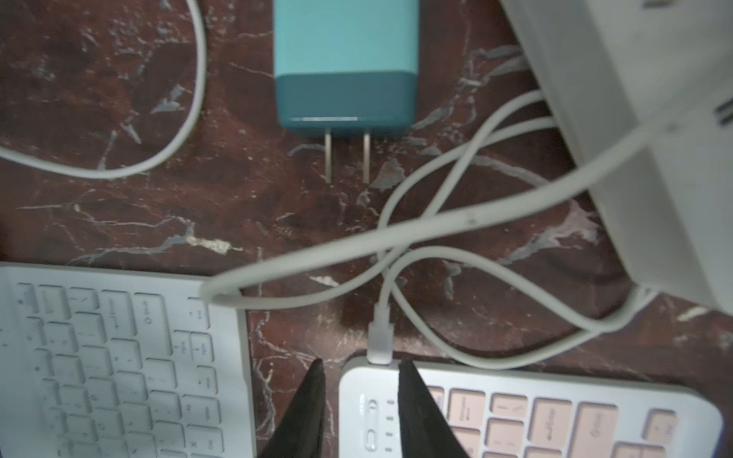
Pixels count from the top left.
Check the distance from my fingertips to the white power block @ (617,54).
Around 113 millimetres
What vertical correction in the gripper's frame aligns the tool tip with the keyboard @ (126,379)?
Down by 33 millimetres
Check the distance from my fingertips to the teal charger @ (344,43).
Around 100 millimetres
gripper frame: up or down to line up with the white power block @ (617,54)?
Up
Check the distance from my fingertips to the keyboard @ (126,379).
Around 122 millimetres
